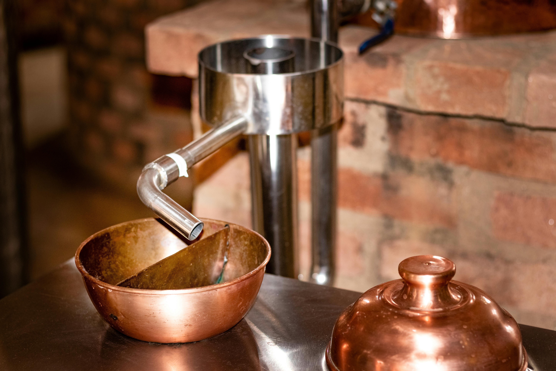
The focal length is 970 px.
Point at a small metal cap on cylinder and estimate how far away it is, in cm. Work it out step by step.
Pixel: (269, 60)
Edge pixels: (245, 58), (293, 61)
Size in pixels = √((293 - 245)² + (61 - 58)²) = 48 px
Physical size ≈ 6.2 cm
Depth = focal length × physical size / size in pixels = 970 × 6.2 / 48 = 125.3 cm
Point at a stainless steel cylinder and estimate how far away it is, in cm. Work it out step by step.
Pixel: (274, 120)
Edge pixels: (267, 35), (286, 275)
Size in pixels = √((286 - 267)² + (275 - 35)²) = 241 px
Physical size ≈ 31.4 cm
Depth = focal length × physical size / size in pixels = 970 × 31.4 / 241 = 126.4 cm
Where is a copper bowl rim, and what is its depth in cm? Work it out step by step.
Pixel: (167, 292)
Edge pixels: (75, 264), (265, 266)
Size in pixels = √((265 - 75)² + (266 - 264)²) = 190 px
Physical size ≈ 19.7 cm
Depth = focal length × physical size / size in pixels = 970 × 19.7 / 190 = 100.6 cm
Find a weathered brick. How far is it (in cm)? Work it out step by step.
Pixel: (397, 197)
Edge pixels: (338, 186), (455, 207)
Size in pixels = √((455 - 338)² + (207 - 186)²) = 119 px
Physical size ≈ 19.1 cm
Depth = focal length × physical size / size in pixels = 970 × 19.1 / 119 = 155.7 cm
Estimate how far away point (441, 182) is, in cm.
151.5
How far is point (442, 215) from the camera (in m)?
1.533
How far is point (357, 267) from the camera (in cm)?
164.7
